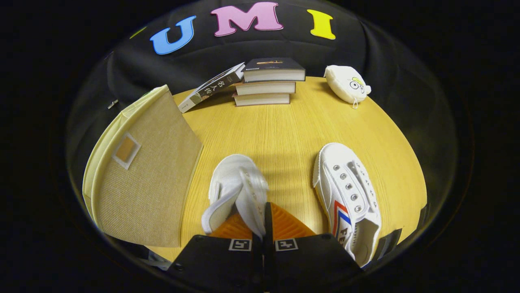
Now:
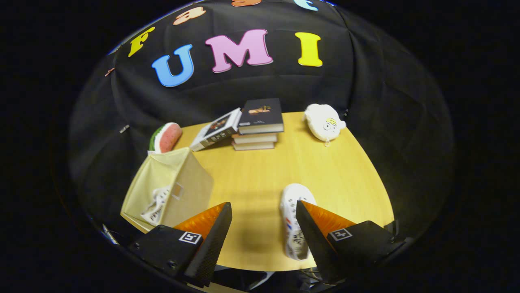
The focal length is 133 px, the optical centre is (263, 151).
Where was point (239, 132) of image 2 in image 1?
[243, 80]
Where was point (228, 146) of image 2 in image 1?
[228, 102]
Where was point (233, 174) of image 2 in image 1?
[232, 135]
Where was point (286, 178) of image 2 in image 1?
[313, 138]
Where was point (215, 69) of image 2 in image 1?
[217, 33]
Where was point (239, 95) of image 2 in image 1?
[243, 58]
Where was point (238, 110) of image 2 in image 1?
[242, 64]
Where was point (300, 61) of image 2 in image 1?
[312, 31]
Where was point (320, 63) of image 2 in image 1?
[333, 37]
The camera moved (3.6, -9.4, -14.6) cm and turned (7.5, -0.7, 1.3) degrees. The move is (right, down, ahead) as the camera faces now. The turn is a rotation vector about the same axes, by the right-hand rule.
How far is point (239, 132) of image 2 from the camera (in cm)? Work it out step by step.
Same point in image 1: (243, 80)
Lens distortion: too large to triangulate
Depth ≈ 48.6 cm
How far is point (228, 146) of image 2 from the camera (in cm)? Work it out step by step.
Same point in image 1: (228, 102)
Lens distortion: too large to triangulate
Depth ≈ 57.0 cm
